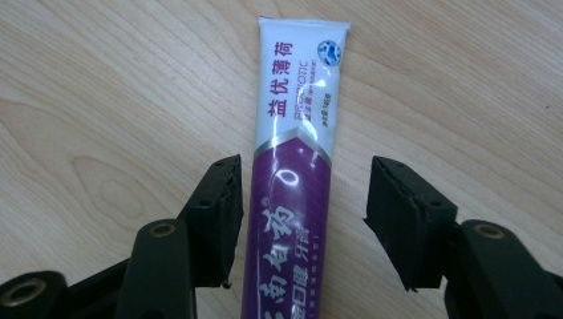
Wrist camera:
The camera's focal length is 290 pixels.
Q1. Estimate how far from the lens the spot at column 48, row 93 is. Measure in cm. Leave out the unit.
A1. 15.1

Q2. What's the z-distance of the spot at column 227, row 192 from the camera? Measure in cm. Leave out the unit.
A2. 8.1

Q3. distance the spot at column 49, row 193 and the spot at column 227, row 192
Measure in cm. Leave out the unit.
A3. 11.8

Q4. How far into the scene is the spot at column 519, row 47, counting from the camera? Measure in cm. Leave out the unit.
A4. 14.8

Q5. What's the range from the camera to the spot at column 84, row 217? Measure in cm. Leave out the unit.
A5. 14.1

